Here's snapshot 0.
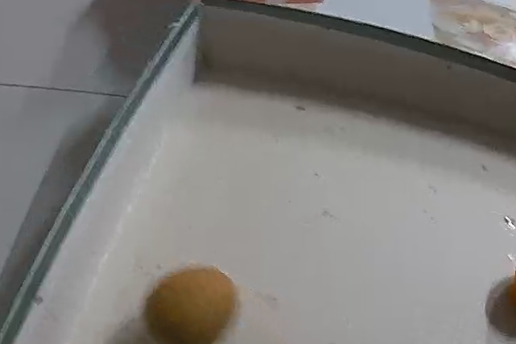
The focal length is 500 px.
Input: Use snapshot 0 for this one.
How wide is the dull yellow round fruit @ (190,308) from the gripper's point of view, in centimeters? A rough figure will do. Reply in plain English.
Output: To fit around the dull yellow round fruit @ (190,308), the fingers should spread 3 centimeters.
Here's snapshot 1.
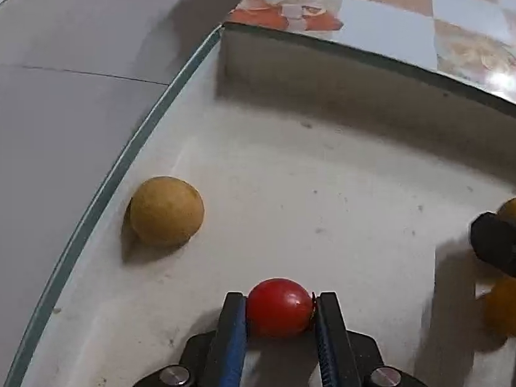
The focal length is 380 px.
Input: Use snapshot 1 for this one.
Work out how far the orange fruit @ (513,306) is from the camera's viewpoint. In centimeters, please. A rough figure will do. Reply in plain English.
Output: Judging by eye, the orange fruit @ (513,306) is 11 centimeters from the camera.
